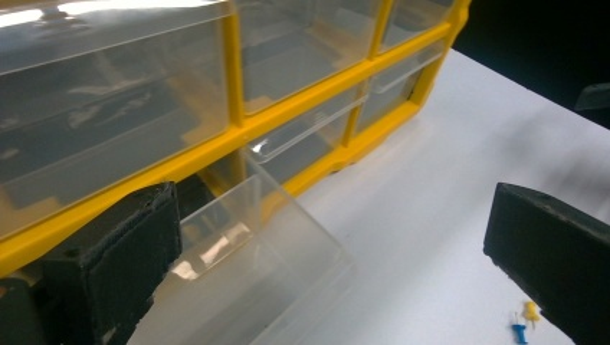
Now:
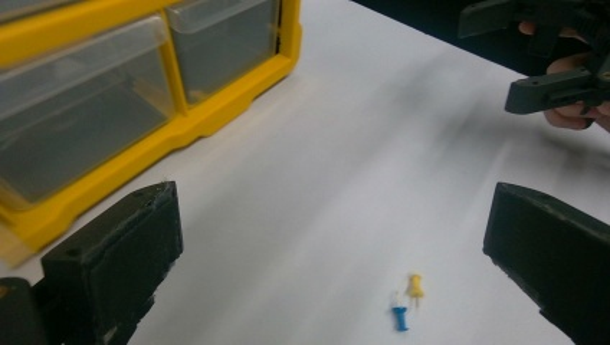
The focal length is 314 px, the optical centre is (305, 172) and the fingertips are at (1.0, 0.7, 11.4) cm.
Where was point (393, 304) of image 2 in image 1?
[513, 321]
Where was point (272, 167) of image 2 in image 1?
[405, 195]
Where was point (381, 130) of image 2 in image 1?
[492, 175]
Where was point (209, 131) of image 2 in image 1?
[356, 160]
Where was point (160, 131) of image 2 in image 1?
[325, 157]
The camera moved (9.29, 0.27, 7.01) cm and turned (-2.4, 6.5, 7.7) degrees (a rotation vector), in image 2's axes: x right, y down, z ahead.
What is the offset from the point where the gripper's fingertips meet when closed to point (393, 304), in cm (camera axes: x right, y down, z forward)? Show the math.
Match in image 1: (513, 321)
Lens distortion: small
With the camera's turn undone = (513, 321) rotated by (2.4, -6.5, -7.7) degrees = (478, 272)
Shift in x = 478 − 393 = 85 px
Pixels from centre = 478 − 305 = 173 px
Depth = (focal length × move right − pixels from centre × move ahead) / shift = (314 × 9.29 − 173 × 7.01) / 85 = (2917.06 − 1212.73) / 85 = 1704.33 / 85 = 20.1 cm
Right of the camera = (x − centre x) × depth / focal length = (393 − 305) × 20.1 / 314 = 5.6 cm
Down from the camera = (y − centre y) × depth / focal length = (304 − 172) × 20.1 / 314 = 8.4 cm
Offset = (right, down, depth) − fingertips = (5.6, 8.4, 20.1) − (1.0, 0.7, 11.4) = (4.6, 7.7, 8.7) cm
Would closing now pinch that exact spot? no
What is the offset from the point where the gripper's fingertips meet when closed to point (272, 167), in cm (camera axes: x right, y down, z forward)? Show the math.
Match in image 1: (405, 195)
Lens distortion: small
With the camera's turn undone = (405, 195) rotated by (2.4, -6.5, -7.7) degrees = (368, 171)
Shift in x = 368 − 272 = 96 px
Pixels from centre = 368 − 305 = 63 px
Depth = (focal length × move right − pixels from centre × move ahead) / shift = (314 × 9.29 − 63 × 7.01) / 96 = (2917.06 − 441.63) / 96 = 2475.43 / 96 = 25.8 cm
Right of the camera = (x − centre x) × depth / focal length = (272 − 305) × 25.8 / 314 = -2.7 cm
Down from the camera = (y − centre y) × depth / focal length = (167 − 172) × 25.8 / 314 = -0.4 cm
Offset = (right, down, depth) − fingertips = (-2.7, -0.4, 25.8) − (1.0, 0.7, 11.4) = (-3.7, -1.1, 14.4) cm
Would closing now pinch that exact spot? no
